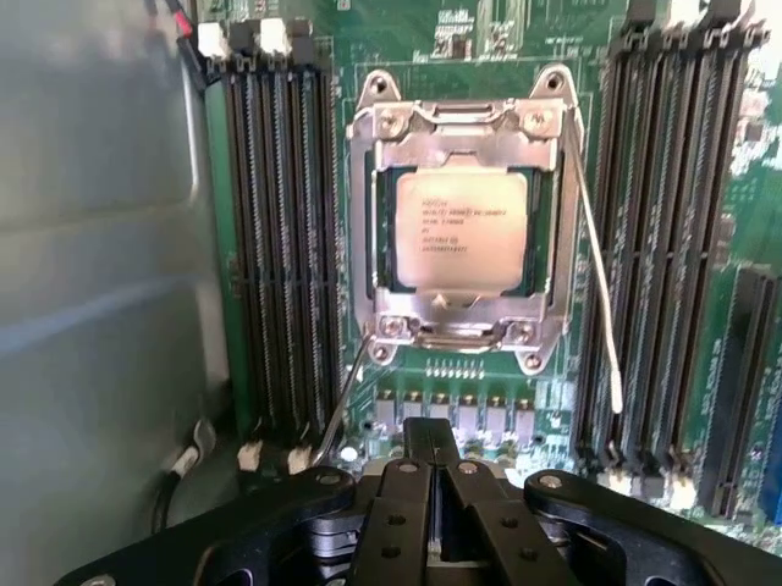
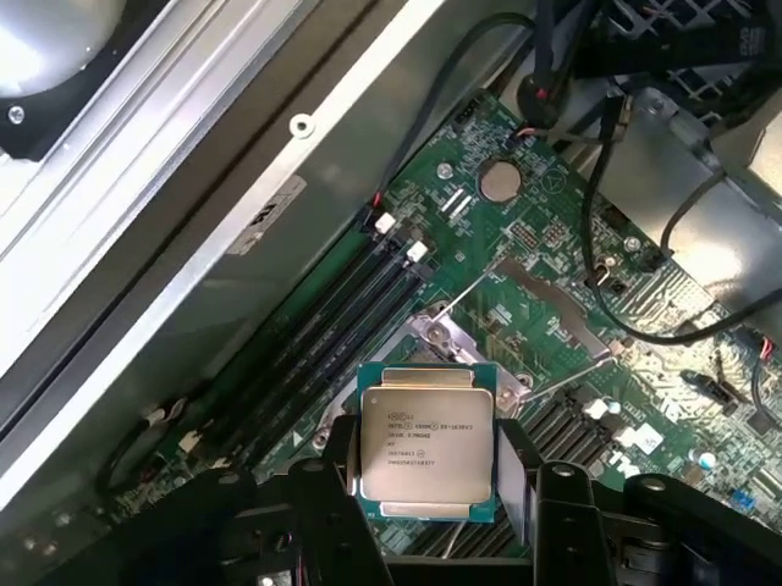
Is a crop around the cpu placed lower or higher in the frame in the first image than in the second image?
higher
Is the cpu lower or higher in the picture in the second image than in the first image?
lower
